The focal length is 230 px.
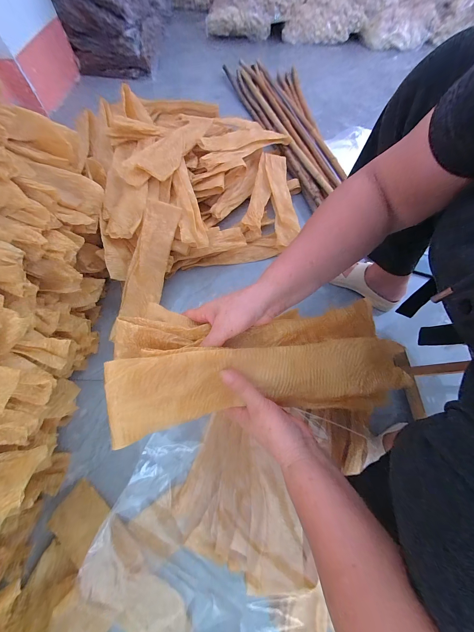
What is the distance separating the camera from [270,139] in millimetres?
815

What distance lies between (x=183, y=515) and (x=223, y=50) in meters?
2.107

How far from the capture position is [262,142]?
31.25 inches

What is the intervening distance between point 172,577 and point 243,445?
225mm

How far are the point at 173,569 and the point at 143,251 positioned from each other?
613 mm

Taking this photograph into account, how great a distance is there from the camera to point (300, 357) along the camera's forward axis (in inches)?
11.80

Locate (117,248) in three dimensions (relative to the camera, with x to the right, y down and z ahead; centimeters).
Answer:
(-29.0, -16.3, 56.3)

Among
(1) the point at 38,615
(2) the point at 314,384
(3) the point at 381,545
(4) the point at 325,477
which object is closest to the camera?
(3) the point at 381,545

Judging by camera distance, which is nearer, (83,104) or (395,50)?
(83,104)

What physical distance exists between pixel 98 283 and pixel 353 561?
61.9cm

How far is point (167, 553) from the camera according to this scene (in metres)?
0.401

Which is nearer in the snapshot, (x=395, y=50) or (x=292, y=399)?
(x=292, y=399)

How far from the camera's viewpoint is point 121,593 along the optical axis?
37.1 cm

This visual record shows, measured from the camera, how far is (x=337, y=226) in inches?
10.96

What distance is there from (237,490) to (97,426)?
0.323 meters

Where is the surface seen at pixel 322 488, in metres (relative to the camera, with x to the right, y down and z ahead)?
(0.080, 0.160, 0.216)

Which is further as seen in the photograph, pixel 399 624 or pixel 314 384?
pixel 314 384

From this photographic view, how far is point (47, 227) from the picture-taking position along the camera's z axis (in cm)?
39.3

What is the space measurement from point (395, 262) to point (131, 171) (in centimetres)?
70.0

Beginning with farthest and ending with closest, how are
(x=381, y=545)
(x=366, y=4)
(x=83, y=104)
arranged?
(x=366, y=4)
(x=83, y=104)
(x=381, y=545)

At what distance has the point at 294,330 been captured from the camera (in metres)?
0.316

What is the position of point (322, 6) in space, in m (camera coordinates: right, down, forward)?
(0.475, -1.723, 1.296)

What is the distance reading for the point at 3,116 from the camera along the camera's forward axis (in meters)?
0.404
